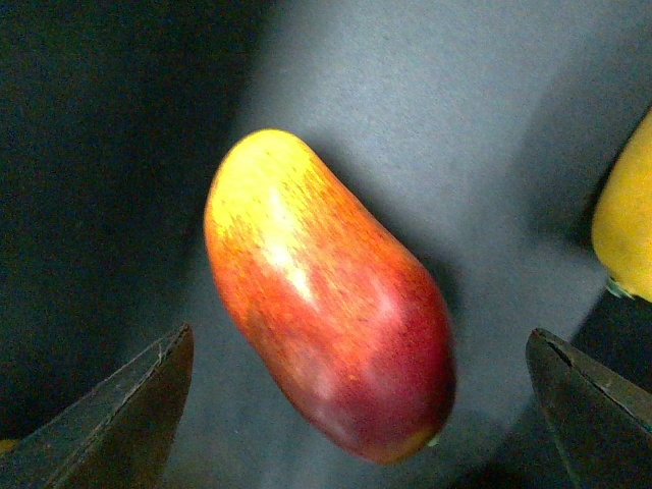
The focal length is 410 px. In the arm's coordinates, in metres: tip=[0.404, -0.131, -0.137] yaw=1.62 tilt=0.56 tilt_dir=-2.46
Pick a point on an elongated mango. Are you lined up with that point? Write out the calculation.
Elongated mango: at (340, 311)
Spot straight below the gripper: (370, 328)
Error right in the image ≈ -0.008 m
Error up in the image ≈ 0.004 m
Image right, in the arm's axes = (cos(yaw), sin(yaw)) = (cos(1.62), sin(1.62)) = (-0.049, 0.999)
Image up, in the arm's axes = (-sin(yaw), cos(yaw)) = (-0.999, -0.049)
Move = error right × image right + error up × image up = -0.008 × (-0.049, 0.999) + 0.004 × (-0.999, -0.049) = (-0.004, -0.008) m
Goal = tip + move = (0.404, -0.131) + (-0.004, -0.008) = (0.400, -0.139) m
Distance to move = √((-0.004)² + (-0.008)²) = 0.009 m
Lined up (within 0.02 m)? 0.009 < 0.02, so yes
